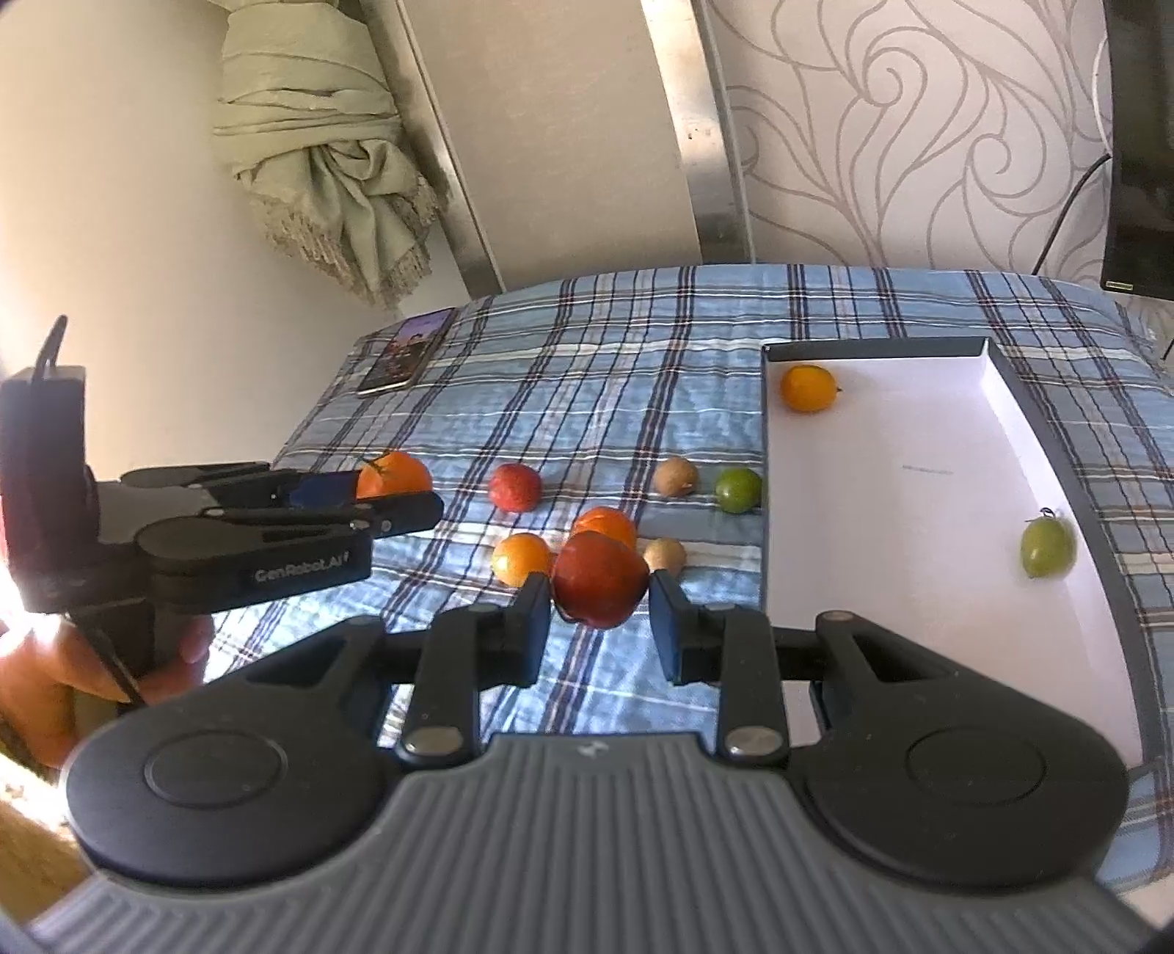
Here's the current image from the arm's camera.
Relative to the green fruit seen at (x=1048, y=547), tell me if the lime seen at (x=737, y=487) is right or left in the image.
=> Left
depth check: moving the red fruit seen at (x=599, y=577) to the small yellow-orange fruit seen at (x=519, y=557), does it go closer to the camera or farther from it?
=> Farther
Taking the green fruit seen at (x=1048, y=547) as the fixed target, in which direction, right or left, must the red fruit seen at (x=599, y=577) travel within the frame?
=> Right
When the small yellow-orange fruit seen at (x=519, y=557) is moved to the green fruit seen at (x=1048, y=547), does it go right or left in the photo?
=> Right
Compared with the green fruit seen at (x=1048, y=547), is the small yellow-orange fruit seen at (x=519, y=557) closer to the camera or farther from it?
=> Farther
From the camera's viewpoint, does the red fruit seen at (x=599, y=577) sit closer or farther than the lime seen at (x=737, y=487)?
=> Closer
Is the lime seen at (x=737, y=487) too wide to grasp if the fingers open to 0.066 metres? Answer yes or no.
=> No
